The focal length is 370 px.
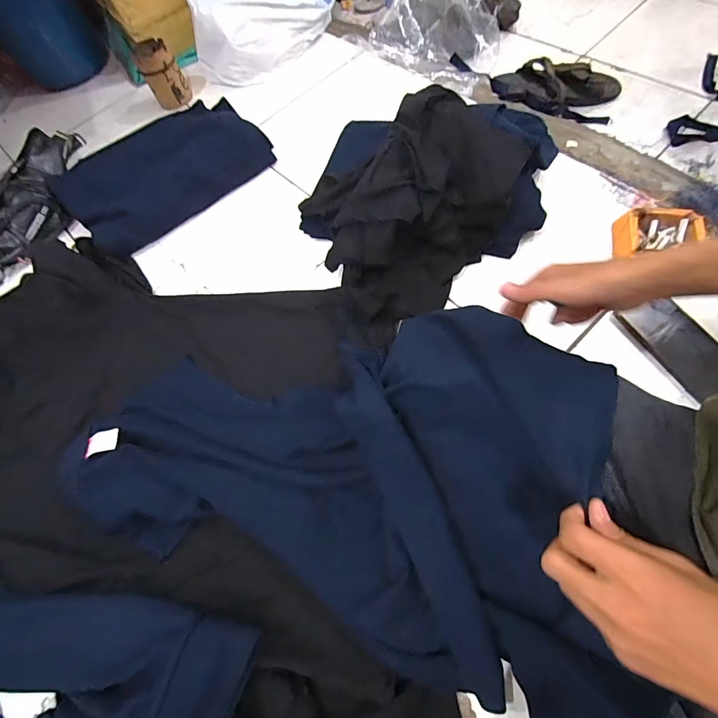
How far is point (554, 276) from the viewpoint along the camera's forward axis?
381 millimetres

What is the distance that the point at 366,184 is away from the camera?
21.68 inches

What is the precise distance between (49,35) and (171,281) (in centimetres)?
86.8

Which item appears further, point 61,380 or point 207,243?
point 207,243

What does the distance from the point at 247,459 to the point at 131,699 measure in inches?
10.49

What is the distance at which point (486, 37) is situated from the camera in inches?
36.01

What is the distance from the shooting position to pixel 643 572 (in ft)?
0.778

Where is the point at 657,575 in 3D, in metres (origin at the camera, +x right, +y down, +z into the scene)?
(0.190, 0.137, 0.235)

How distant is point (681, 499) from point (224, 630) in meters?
0.481

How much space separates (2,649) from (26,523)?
0.482ft

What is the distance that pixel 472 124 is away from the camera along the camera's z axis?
22.85 inches

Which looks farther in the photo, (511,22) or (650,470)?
(511,22)

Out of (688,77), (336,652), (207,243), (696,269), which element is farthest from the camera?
(688,77)

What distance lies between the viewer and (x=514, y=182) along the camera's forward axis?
1.934 ft

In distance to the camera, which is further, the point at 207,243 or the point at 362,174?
the point at 207,243

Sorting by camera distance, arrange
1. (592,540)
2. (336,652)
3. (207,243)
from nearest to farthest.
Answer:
1. (592,540)
2. (336,652)
3. (207,243)

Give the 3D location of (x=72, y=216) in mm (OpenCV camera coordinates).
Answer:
(-621, -310, 804)

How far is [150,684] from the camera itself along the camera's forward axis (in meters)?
0.395

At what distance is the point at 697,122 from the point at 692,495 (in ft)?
2.832

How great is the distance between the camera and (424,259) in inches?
22.74

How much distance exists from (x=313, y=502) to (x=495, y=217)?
0.505 m

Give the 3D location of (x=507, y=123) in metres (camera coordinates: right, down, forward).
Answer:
(0.239, -0.380, 0.598)

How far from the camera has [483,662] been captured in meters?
0.391
